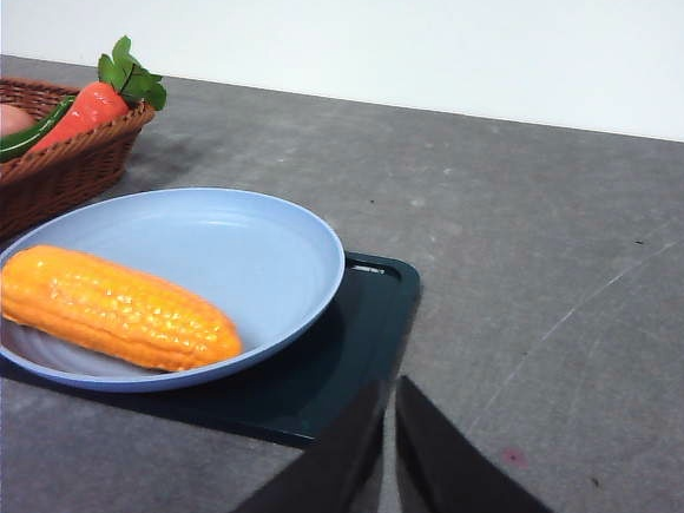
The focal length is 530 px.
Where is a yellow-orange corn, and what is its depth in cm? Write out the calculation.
Position in the image: (117, 308)
Endpoints: (106, 355), (134, 271)
Apparent size = √((134 − 106)² + (355 − 271)²) = 89 px
Real size ≈ 4.5 cm
Distance = focal length × real size / apparent size = 530 × 4.5 / 89 = 26.8 cm
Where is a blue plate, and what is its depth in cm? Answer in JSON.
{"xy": [236, 237], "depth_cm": 38.6}
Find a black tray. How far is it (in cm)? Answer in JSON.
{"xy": [342, 374], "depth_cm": 28.4}
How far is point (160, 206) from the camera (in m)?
0.387
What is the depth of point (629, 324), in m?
0.339
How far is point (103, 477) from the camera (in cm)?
22.9
